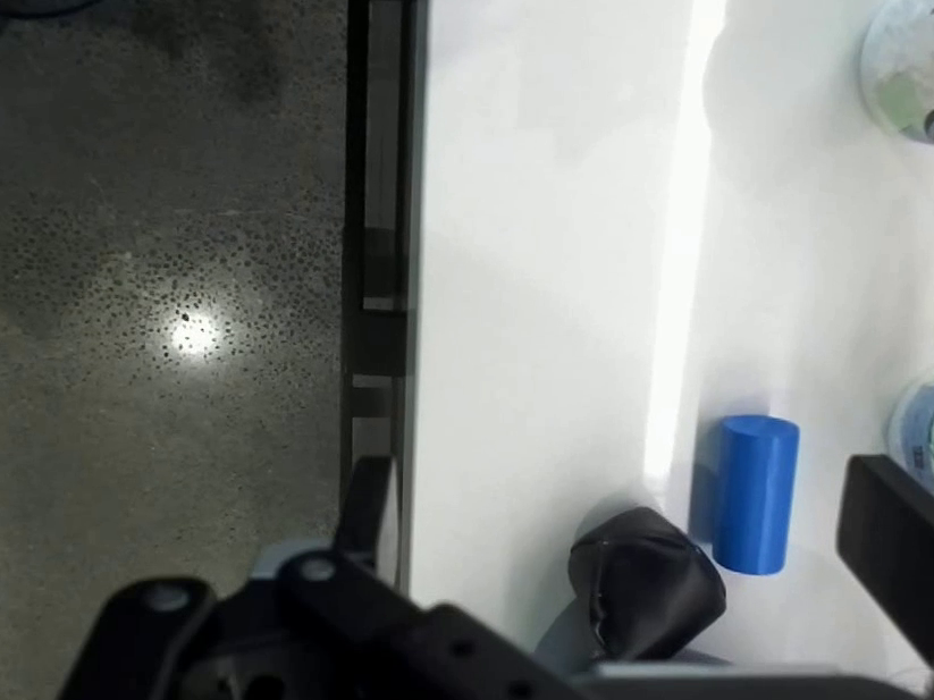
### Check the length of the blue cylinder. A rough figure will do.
I'd guess 3 inches.

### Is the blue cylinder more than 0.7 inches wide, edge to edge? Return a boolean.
True

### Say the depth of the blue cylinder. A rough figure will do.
The blue cylinder sits about 14 inches away.

